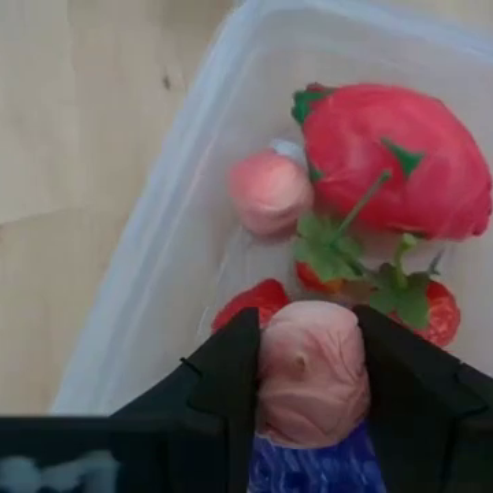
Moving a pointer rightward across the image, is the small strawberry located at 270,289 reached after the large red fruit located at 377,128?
No.
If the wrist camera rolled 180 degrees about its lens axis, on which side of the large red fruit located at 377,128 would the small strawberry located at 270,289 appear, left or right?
Right.
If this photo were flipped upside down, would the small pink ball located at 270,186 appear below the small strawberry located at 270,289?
Yes.
